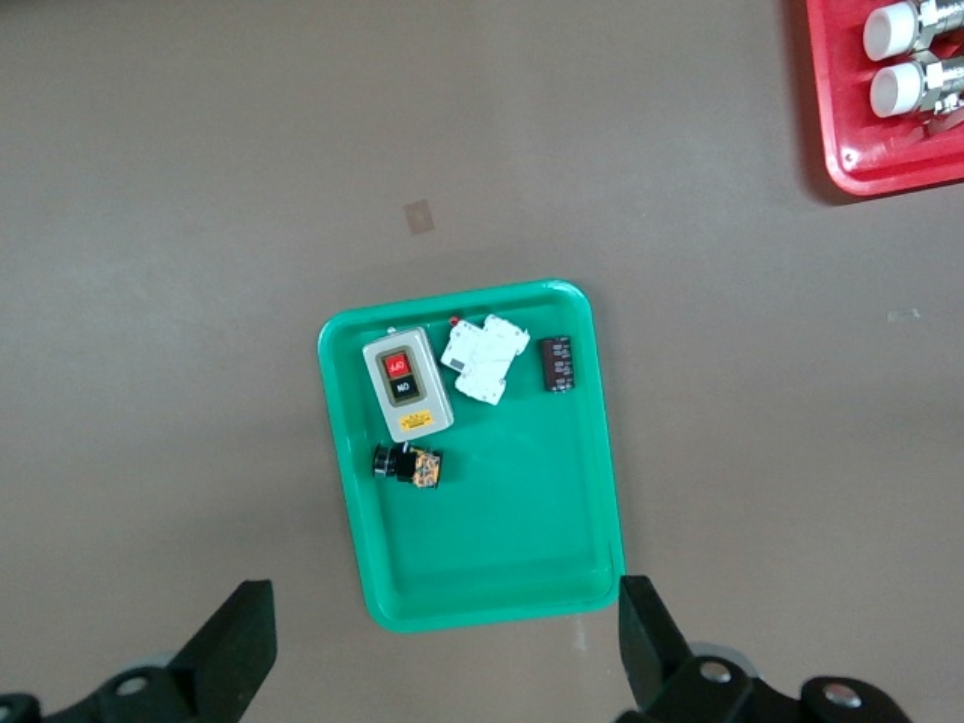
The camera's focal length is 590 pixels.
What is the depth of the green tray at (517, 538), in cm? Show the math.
True span ≈ 32.9 cm
Opposite edges: (449, 295), (498, 620)
Apparent span = sqrt((498 - 449)^2 + (620 - 295)^2) = 329 px
Depth = focal length * true span / apparent span = 590 * 32.9 / 329 = 59.0 cm
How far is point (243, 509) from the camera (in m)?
0.615
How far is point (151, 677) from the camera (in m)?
0.106
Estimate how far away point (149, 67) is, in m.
0.557
